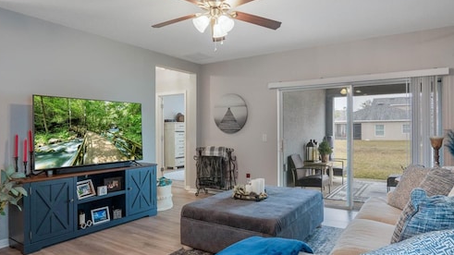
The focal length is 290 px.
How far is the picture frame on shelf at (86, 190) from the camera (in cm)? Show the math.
Edges: (76, 191), (94, 186)
Physical size ≈ 22.5 cm
Size in the image = √((94 - 76)² + (191 - 186)²) = 19 px
Distance from the camera = focal length × physical size / size in the image = 290 × 22.5 / 19 = 343.4 cm
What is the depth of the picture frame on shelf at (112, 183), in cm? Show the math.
Edges: (104, 184), (123, 184)
Physical size ≈ 25.4 cm
Size in the image = 123 - 104 = 19 px
Distance from the camera = focal length × physical size / size in the image = 290 × 25.4 / 19 = 387.7 cm
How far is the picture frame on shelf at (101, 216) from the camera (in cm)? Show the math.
Edges: (91, 217), (109, 213)
Physical size ≈ 23.8 cm
Size in the image = √((109 - 91)² + (217 - 213)²) = 18 px
Distance from the camera = focal length × physical size / size in the image = 290 × 23.8 / 18 = 383.4 cm
